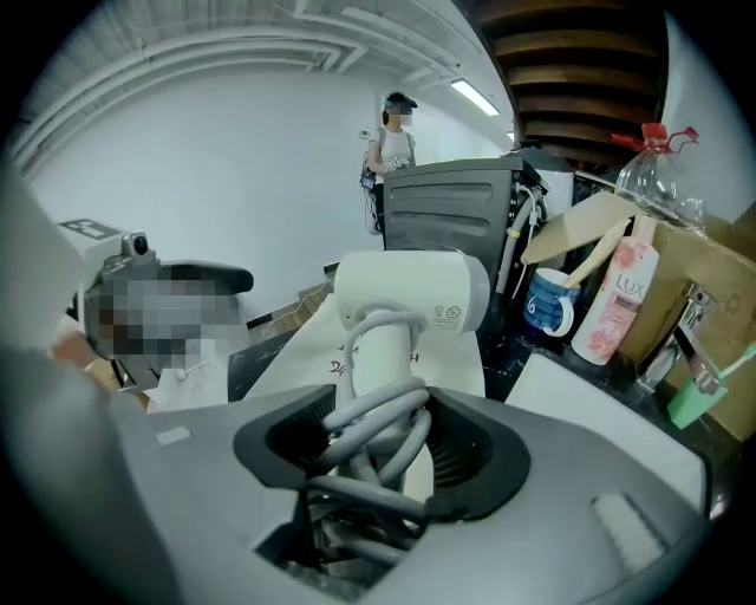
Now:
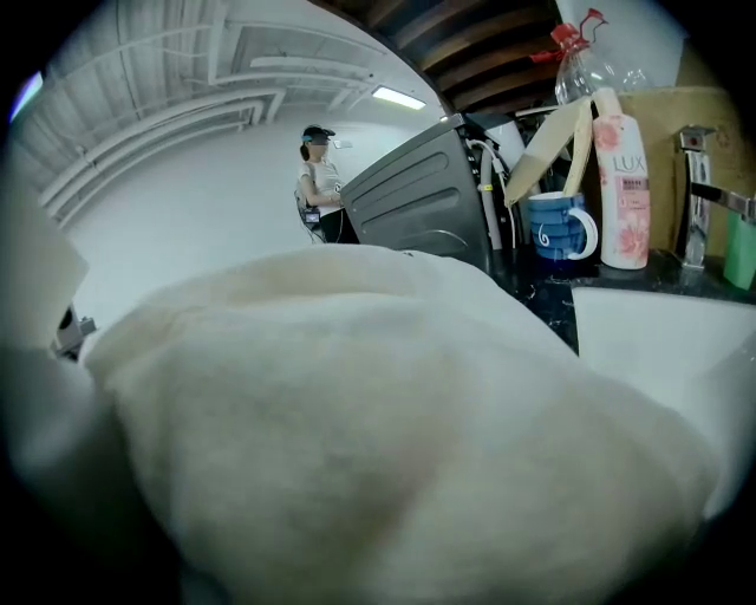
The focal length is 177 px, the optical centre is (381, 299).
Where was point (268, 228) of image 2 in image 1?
[302, 176]
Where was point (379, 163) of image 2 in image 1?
[431, 167]
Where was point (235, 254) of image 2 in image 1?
[262, 190]
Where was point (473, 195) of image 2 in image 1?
[500, 235]
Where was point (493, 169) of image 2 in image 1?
[528, 220]
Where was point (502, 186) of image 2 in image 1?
[529, 237]
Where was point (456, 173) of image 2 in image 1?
[494, 208]
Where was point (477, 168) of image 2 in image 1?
[515, 212]
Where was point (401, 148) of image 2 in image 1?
[456, 163]
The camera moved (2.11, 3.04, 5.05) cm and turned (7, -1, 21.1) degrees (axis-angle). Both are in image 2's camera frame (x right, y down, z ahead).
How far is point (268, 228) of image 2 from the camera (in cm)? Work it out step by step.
Match in image 1: (302, 176)
Lens distortion: too large to triangulate
Estimated depth ≈ 147.0 cm
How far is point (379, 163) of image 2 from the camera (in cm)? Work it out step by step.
Match in image 1: (431, 167)
Lens distortion: too large to triangulate
Estimated depth ≈ 46.3 cm
